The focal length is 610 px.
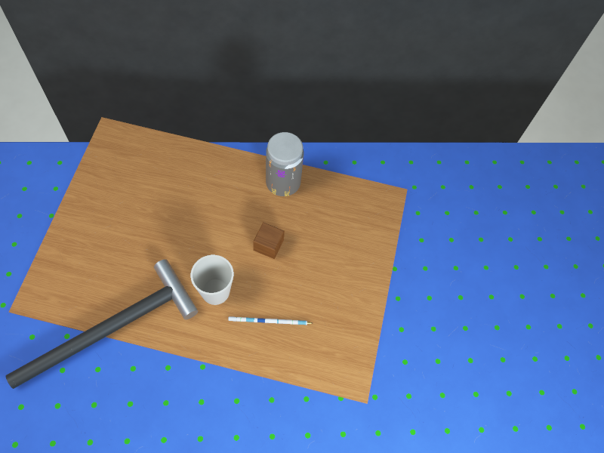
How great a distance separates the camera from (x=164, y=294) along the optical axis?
103.5cm

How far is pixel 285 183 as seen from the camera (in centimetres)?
111.1

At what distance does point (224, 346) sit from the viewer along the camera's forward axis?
3.372 ft

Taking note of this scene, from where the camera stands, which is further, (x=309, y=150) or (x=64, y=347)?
(x=309, y=150)

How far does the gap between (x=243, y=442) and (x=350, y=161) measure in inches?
22.00

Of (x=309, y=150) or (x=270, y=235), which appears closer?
(x=270, y=235)

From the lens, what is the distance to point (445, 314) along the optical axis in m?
1.077

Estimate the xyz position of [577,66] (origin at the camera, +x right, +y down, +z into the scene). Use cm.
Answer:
(105.6, -61.6, 234.4)

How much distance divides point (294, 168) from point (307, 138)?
627mm

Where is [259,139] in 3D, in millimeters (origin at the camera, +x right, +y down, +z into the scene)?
(-117, -239, 1677)

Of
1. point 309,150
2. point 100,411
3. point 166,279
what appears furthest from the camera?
point 309,150

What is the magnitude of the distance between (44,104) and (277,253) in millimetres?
1410

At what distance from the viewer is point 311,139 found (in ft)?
5.533

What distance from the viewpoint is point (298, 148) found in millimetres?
1060

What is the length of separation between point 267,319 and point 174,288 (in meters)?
0.168

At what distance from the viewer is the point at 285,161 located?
1.048m

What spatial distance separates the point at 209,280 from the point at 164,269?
79 mm

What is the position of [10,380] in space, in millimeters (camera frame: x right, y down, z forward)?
(-457, 241, 959)

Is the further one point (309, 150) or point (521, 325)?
point (309, 150)

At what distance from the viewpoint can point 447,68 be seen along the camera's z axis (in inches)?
56.73

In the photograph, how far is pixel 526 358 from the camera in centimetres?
105.1

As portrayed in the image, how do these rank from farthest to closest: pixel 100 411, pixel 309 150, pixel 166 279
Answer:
1. pixel 309 150
2. pixel 166 279
3. pixel 100 411

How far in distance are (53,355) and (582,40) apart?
1.267 m
